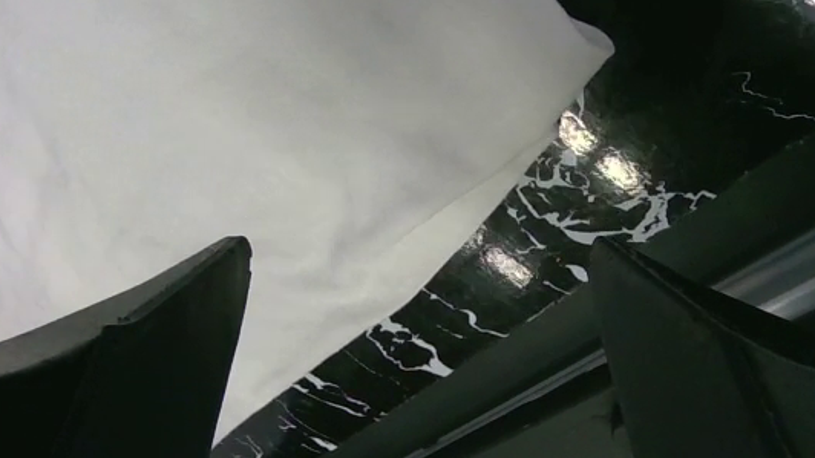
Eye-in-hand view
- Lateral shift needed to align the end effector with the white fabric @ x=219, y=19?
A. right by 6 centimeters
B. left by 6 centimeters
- B
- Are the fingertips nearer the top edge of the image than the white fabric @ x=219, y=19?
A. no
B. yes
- A
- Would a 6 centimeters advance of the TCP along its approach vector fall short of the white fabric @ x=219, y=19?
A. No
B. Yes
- B
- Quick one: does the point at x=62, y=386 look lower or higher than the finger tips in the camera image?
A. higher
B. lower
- B
